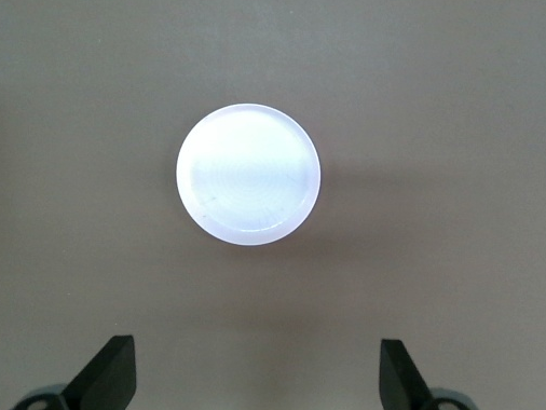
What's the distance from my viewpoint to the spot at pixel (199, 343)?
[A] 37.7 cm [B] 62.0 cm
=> B
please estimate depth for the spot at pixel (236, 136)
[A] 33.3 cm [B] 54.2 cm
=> B
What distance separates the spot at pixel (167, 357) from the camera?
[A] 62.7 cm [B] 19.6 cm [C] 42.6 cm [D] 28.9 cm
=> A
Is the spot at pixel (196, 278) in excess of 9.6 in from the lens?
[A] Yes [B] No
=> A
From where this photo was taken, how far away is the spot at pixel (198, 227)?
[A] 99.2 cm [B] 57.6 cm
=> B
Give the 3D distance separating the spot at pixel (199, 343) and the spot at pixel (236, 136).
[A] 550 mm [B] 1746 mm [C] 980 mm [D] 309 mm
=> D
